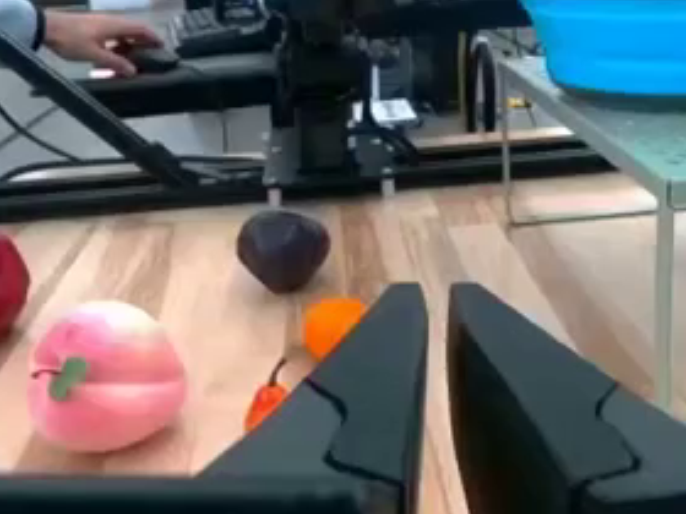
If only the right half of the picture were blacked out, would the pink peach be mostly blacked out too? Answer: no
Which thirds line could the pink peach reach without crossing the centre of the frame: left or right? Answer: left
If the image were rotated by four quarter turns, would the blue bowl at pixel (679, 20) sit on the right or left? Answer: right
